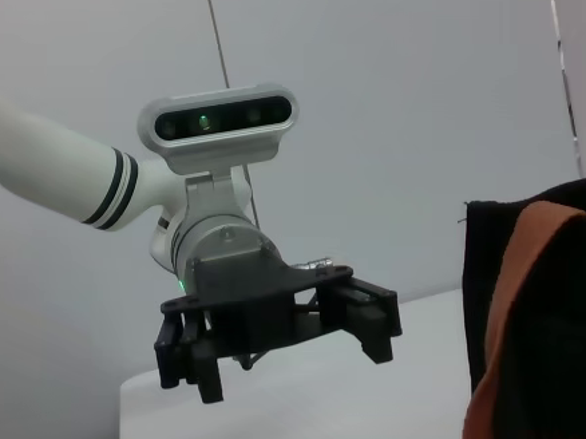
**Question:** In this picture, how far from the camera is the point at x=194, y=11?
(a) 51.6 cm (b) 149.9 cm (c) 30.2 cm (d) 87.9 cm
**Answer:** (d)

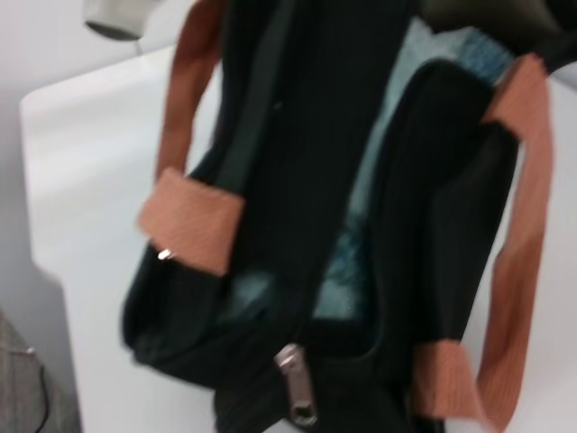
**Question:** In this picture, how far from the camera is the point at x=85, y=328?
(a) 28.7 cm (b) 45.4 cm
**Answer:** (b)

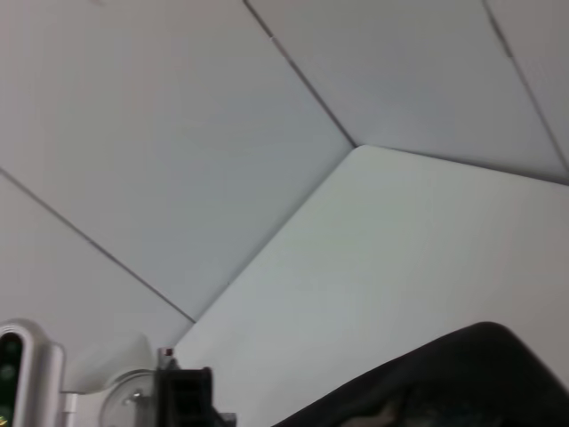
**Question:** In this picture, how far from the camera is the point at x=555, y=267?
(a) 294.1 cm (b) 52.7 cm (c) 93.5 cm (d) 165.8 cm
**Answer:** (b)

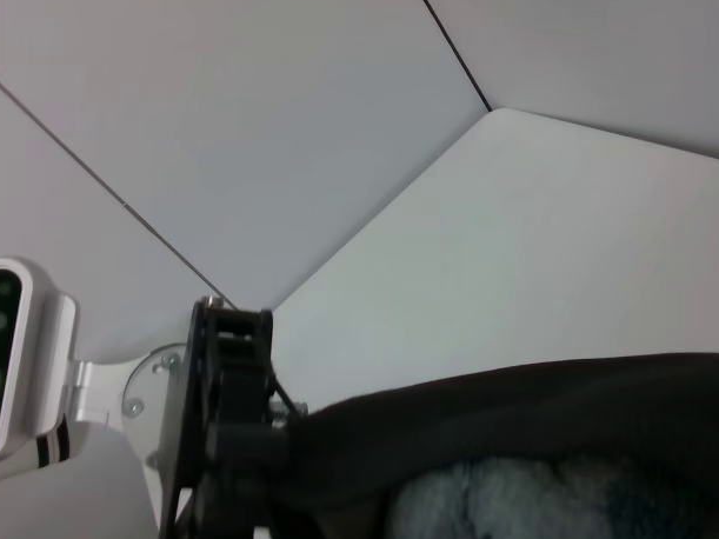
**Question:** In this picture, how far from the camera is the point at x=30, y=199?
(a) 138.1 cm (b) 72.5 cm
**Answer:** (b)

